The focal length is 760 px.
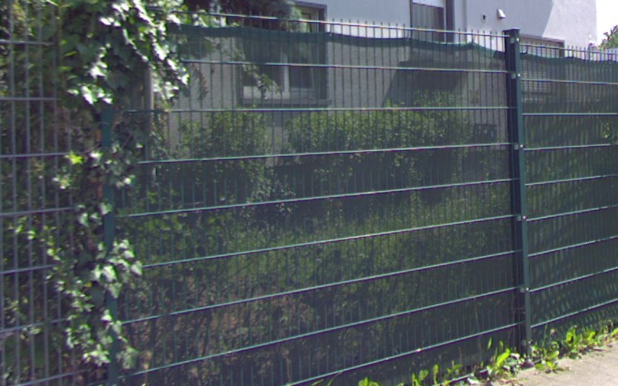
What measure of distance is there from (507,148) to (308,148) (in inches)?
55.7

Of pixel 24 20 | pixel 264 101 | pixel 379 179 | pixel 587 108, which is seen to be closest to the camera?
pixel 24 20

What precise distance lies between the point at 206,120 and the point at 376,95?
3.07 ft

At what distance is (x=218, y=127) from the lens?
3.31 metres

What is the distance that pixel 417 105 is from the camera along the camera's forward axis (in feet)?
12.8

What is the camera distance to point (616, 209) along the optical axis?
5045mm

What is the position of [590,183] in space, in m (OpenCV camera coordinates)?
(1.84, -0.06, 4.89)

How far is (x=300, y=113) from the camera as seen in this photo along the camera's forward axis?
11.5 feet

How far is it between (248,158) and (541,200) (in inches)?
80.7

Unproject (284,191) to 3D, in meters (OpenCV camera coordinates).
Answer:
(-0.11, -0.01, 3.48)

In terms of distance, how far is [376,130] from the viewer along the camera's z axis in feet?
12.4

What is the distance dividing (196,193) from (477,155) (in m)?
1.71

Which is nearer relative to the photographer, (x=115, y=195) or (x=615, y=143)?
(x=115, y=195)

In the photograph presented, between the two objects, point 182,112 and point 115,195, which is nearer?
point 115,195

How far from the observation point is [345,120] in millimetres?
3681

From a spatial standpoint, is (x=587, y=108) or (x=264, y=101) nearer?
(x=264, y=101)

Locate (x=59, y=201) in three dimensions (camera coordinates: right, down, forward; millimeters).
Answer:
(-955, 26, 2997)

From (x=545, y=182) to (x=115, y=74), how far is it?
107 inches

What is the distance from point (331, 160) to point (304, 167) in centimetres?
17

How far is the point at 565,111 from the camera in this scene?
4693 mm

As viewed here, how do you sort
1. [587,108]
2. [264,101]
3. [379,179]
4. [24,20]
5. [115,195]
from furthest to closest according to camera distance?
[587,108], [379,179], [264,101], [115,195], [24,20]

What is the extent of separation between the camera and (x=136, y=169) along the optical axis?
3.11 metres

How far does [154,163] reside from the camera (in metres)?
3.14
